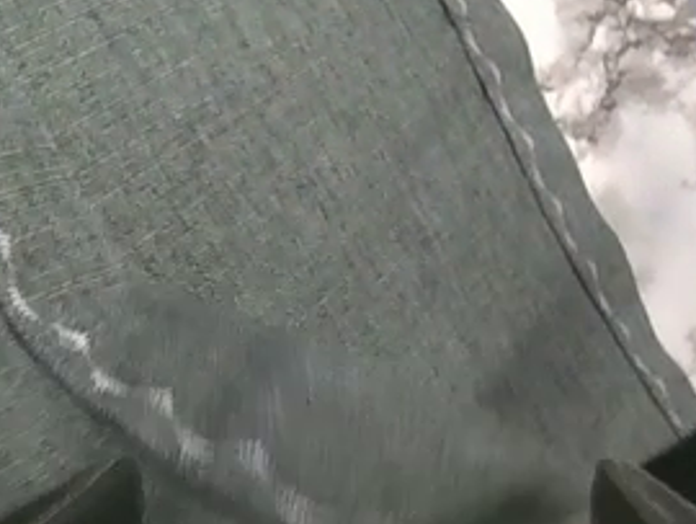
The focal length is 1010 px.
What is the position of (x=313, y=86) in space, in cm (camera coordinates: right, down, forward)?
(-0.8, -4.3, 25.5)

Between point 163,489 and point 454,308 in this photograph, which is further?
point 454,308

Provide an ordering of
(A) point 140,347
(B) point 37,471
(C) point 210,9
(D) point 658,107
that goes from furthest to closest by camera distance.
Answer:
1. (D) point 658,107
2. (C) point 210,9
3. (A) point 140,347
4. (B) point 37,471

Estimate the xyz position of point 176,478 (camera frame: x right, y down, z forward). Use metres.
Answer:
(-0.033, 0.043, 0.197)

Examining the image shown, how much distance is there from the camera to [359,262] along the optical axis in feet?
0.820

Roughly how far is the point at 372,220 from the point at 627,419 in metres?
0.114

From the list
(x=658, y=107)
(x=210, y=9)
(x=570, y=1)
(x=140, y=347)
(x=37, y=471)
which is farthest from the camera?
(x=658, y=107)

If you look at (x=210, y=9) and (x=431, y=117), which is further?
(x=431, y=117)

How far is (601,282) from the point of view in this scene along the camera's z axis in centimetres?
31.7

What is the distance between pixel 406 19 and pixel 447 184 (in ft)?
0.154

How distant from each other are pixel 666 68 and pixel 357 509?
0.821 ft

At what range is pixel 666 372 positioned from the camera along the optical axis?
0.330 metres

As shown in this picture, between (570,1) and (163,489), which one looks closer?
(163,489)

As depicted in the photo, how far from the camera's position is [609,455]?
0.299 metres

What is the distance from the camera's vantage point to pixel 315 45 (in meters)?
0.259

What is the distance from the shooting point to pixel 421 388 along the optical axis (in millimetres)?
252

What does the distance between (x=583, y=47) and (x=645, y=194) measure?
0.185ft

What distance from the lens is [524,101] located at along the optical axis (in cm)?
31.1

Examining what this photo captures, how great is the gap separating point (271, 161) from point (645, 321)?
0.155m

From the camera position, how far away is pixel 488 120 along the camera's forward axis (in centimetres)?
30.0

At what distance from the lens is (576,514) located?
0.280 metres

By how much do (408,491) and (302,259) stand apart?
61 mm

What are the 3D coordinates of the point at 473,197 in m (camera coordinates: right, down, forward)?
(0.036, -0.018, 0.287)
